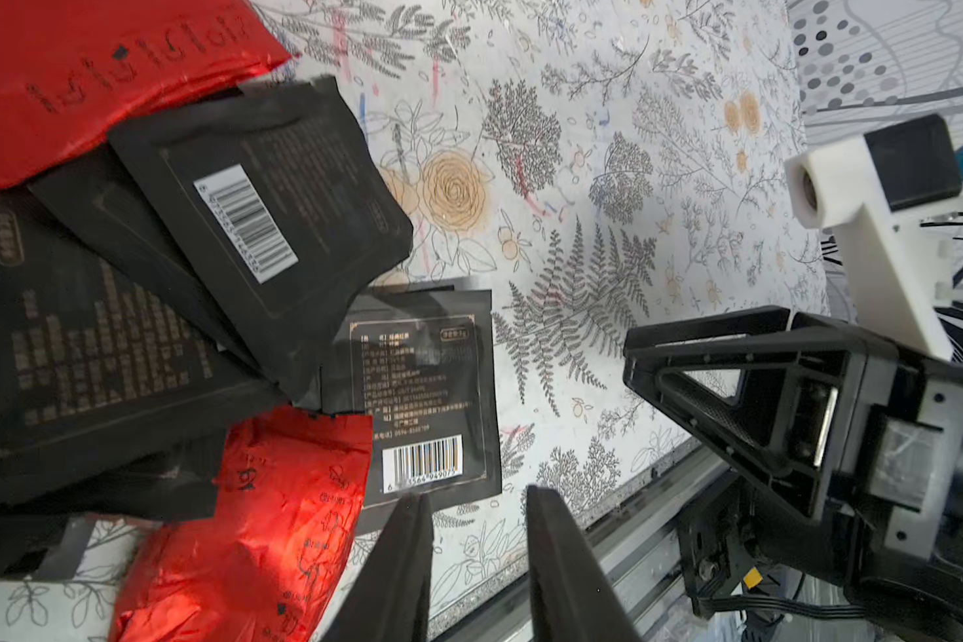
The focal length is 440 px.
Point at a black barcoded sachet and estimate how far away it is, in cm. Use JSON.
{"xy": [257, 178], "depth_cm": 15.4}
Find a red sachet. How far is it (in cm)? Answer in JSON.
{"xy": [39, 38], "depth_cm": 11.4}
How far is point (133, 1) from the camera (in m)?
0.130
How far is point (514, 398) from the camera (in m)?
0.239
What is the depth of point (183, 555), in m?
0.133
